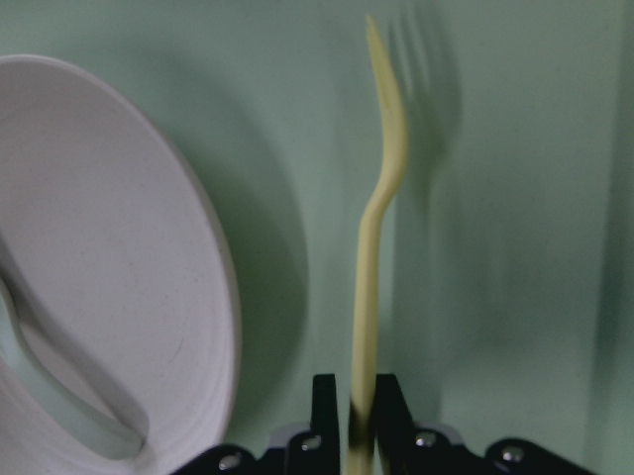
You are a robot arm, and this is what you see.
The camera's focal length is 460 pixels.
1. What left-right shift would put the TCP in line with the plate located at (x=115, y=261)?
Left 0.101 m
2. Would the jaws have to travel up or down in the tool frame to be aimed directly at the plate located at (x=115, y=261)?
Up
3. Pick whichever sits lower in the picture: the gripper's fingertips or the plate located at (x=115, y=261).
The gripper's fingertips
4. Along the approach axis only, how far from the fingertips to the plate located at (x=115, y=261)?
0.044 m
